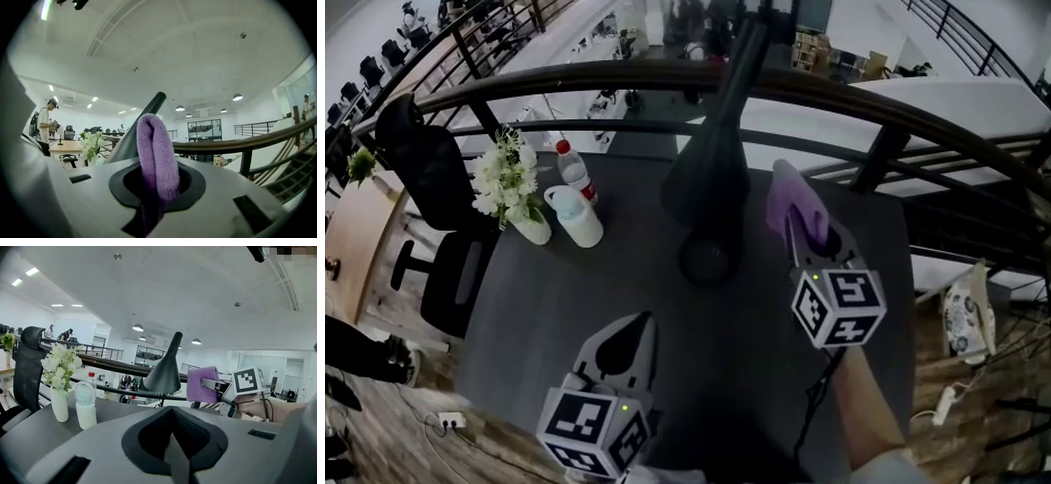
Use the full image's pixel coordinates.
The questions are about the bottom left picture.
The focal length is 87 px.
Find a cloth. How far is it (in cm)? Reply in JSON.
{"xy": [195, 387], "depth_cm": 32.2}
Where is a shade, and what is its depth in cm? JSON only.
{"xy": [164, 373], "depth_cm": 30.7}
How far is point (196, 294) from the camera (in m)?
2.453
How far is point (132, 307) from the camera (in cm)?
334.0
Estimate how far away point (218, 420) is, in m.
0.072
